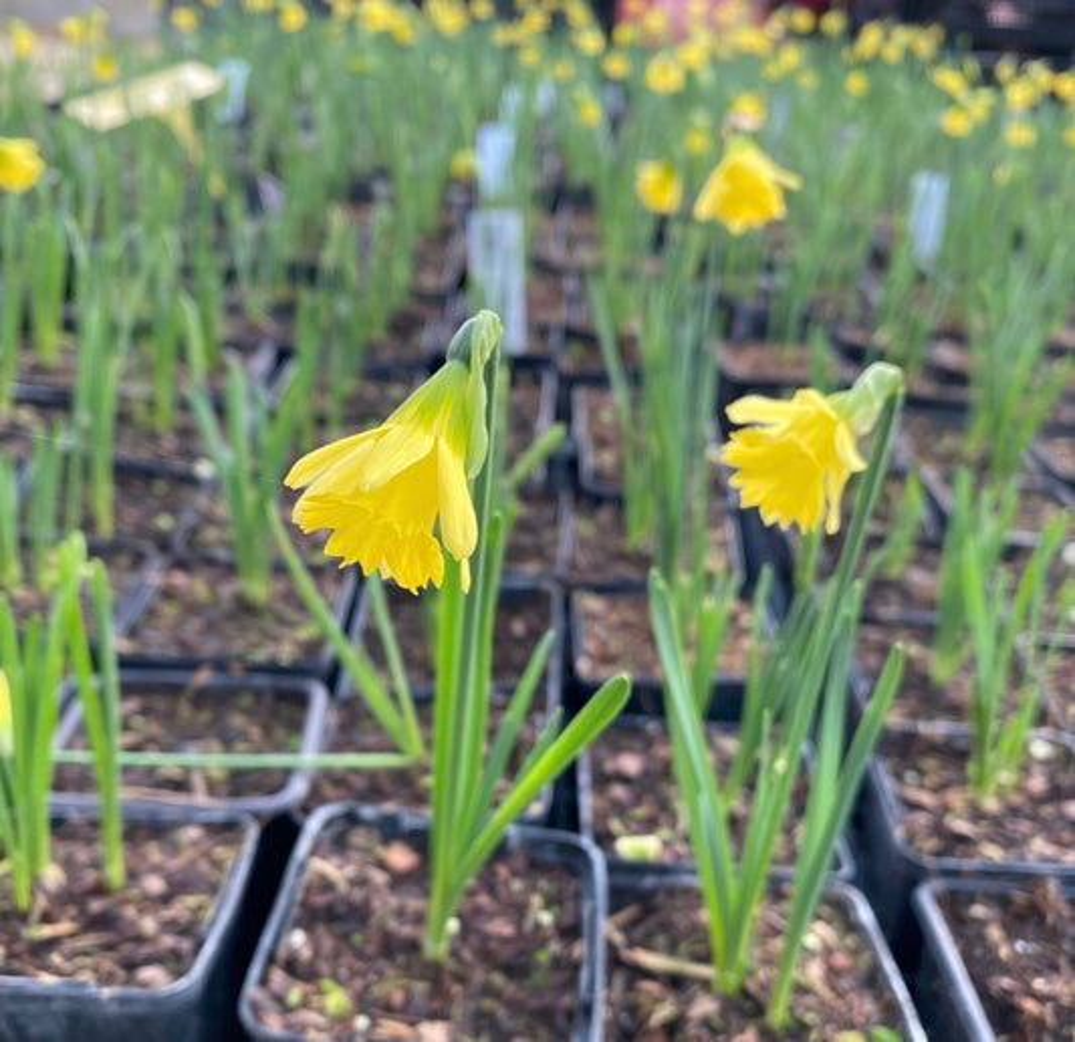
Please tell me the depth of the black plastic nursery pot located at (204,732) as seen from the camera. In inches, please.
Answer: 20.5
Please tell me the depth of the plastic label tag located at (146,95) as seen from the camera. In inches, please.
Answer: 37.3
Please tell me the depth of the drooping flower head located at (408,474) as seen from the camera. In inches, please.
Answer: 12.9
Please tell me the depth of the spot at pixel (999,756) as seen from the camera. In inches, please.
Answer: 19.8
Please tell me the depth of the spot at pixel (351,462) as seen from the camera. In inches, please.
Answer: 13.0
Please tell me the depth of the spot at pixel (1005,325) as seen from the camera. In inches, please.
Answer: 27.4
